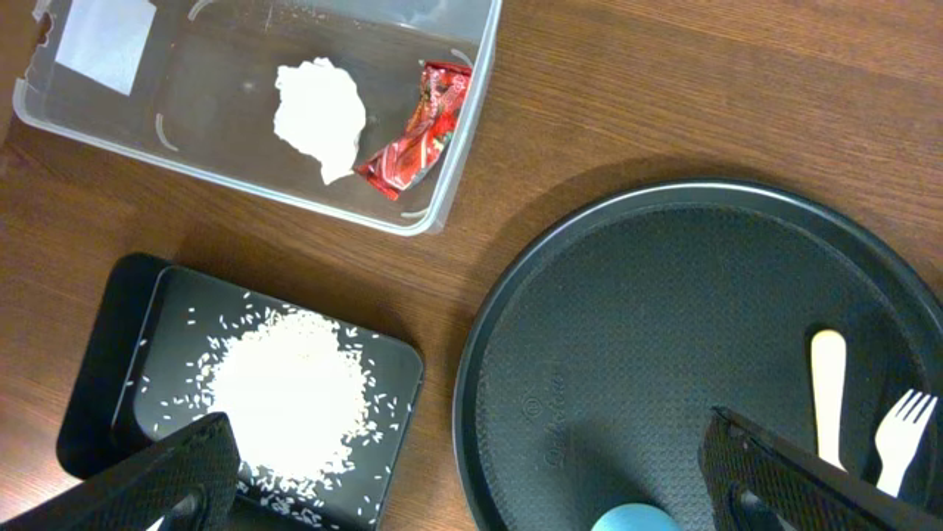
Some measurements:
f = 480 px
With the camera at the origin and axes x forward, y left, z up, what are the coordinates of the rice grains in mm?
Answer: (401, 156, -105)
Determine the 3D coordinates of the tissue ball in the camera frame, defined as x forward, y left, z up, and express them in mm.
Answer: (388, 125, 124)
